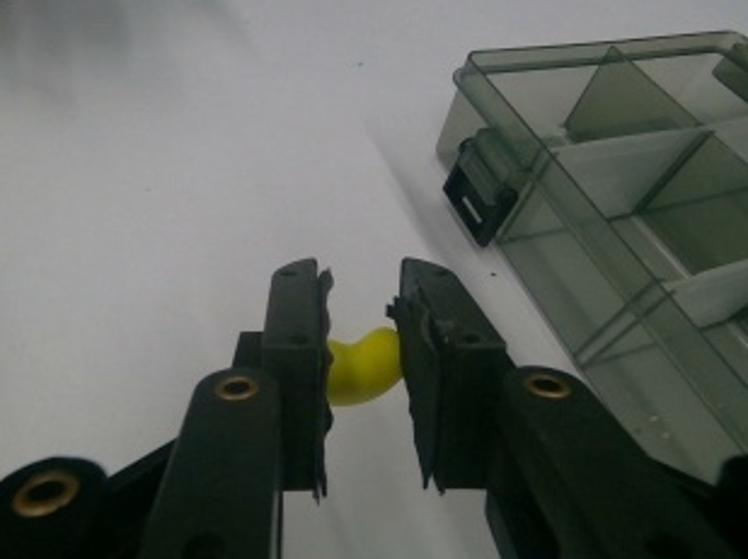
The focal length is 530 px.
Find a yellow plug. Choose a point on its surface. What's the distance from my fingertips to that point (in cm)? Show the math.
Where the fingertips would meet: at (355, 299), depth ≈ 11.2 cm
Yellow plug: at (366, 371), depth ≈ 9.0 cm
Ahead = object depth - fingertip depth = 9.0 - 11.2 = -2.2 cm
Right of the fingertips ≈ 0.0 cm
Down from the fingertips ≈ 1.1 cm
Straight-line distance = √(ahead² + right² + down²) = √((-2.2)² + 0.0² + 1.1²) = 2.5 cm
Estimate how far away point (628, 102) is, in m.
0.19
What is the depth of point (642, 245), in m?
0.19
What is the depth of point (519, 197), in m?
0.16
